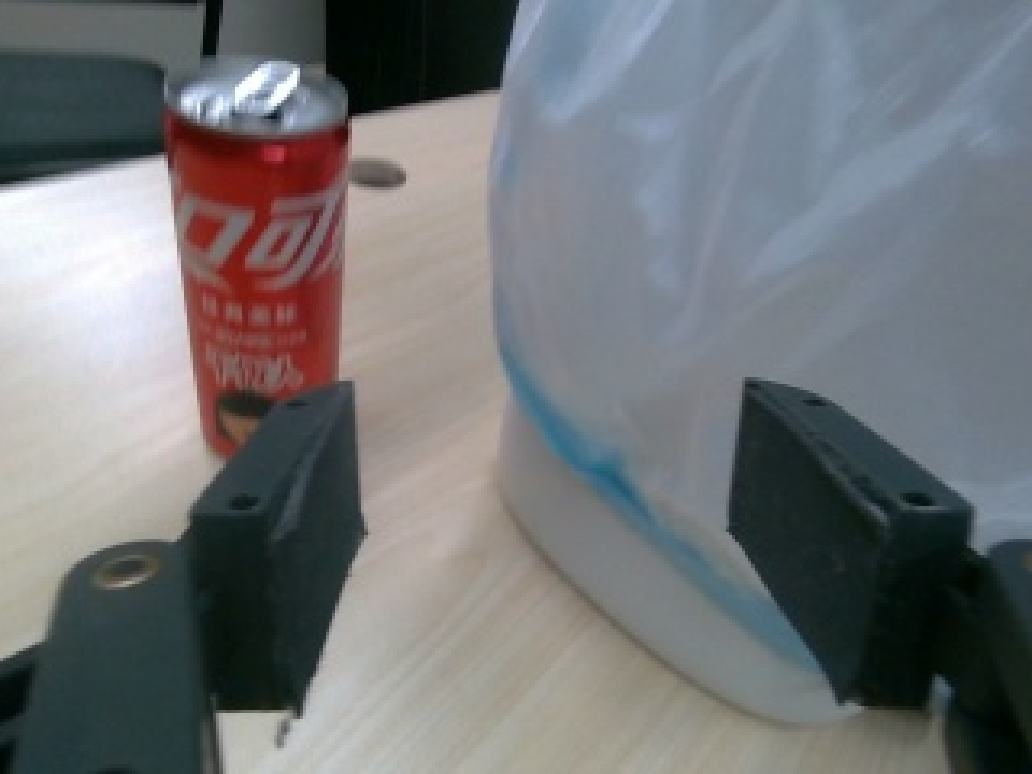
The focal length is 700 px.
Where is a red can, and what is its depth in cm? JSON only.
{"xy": [262, 243], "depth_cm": 22.0}
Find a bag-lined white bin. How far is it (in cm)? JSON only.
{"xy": [830, 243], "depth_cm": 13.0}
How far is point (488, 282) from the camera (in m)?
0.43
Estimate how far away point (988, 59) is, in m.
0.11
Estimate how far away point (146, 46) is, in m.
1.48
